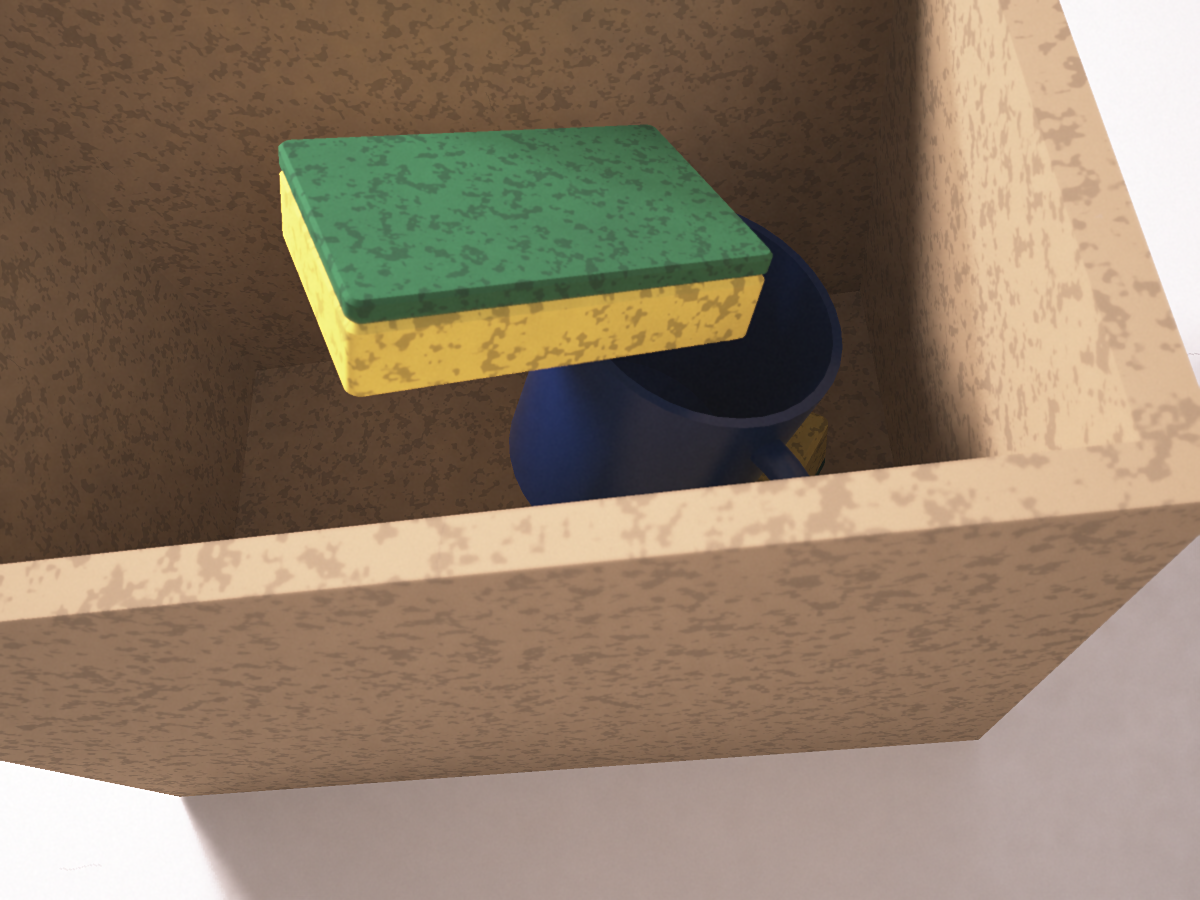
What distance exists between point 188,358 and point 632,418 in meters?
0.228

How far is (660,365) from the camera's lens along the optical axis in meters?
0.362

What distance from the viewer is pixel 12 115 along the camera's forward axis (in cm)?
31.3

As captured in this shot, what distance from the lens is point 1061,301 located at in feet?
0.584

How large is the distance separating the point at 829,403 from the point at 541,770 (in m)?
0.184

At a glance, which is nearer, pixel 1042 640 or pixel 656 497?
pixel 656 497

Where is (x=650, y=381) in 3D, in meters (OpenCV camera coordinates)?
(0.019, -0.025, 0.361)

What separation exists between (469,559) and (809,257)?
0.278 m

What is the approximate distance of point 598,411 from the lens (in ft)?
0.882

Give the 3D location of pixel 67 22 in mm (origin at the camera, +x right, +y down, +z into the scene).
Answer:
(-154, -124, 283)

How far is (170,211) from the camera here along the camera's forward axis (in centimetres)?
35.7

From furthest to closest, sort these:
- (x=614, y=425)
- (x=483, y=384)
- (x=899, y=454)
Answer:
(x=483, y=384) > (x=899, y=454) > (x=614, y=425)

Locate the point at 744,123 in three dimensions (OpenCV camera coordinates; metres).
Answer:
(0.049, -0.111, 0.330)

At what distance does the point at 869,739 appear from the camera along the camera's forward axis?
32.9cm

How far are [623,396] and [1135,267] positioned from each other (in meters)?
0.127

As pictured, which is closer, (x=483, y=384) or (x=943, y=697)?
(x=943, y=697)

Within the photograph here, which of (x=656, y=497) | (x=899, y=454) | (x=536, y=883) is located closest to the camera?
(x=656, y=497)

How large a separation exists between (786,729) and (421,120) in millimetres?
229

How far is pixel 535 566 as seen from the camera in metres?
0.159

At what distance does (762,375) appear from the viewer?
32.9 centimetres

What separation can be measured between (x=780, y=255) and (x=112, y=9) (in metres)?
0.207

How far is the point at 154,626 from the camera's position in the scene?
178 mm
